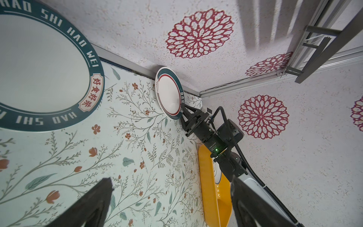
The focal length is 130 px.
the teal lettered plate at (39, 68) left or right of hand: left
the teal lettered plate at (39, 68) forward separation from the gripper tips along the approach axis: 0.14 meters
